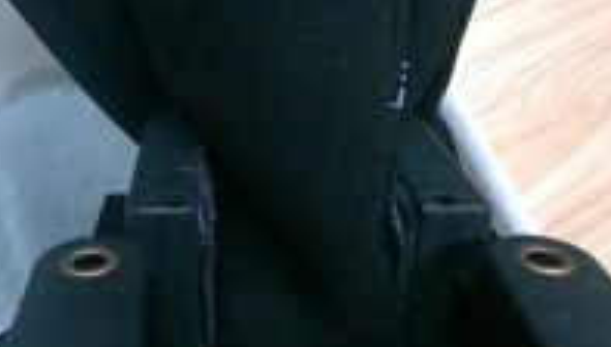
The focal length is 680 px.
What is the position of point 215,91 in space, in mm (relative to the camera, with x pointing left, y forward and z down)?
(13, 96, -12)

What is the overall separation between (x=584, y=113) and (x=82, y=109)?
25.5 cm

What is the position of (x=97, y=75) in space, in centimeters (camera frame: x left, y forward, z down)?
(3.7, 11.7, -1.7)

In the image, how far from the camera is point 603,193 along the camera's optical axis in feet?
1.148

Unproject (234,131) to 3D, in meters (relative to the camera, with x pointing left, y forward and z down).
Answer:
(0.010, 0.096, -0.006)

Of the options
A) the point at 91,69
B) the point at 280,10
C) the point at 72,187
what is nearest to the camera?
the point at 280,10

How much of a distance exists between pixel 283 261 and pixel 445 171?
0.086 ft

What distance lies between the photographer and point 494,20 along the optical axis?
0.377 m

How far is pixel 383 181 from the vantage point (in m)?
0.095

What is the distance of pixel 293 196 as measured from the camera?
0.094m

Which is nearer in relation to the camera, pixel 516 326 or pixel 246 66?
pixel 516 326

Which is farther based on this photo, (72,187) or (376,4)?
(72,187)

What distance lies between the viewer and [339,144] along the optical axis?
93mm

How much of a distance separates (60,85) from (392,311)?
0.246 m

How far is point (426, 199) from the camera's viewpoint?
0.091 m

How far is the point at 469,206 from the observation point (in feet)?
0.294

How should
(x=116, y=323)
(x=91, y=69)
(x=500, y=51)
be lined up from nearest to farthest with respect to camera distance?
(x=116, y=323) < (x=91, y=69) < (x=500, y=51)

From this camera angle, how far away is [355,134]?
9.3 cm

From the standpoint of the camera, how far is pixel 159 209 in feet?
0.271

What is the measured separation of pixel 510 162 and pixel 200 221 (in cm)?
28.2

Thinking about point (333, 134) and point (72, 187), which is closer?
point (333, 134)

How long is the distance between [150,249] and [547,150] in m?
0.304
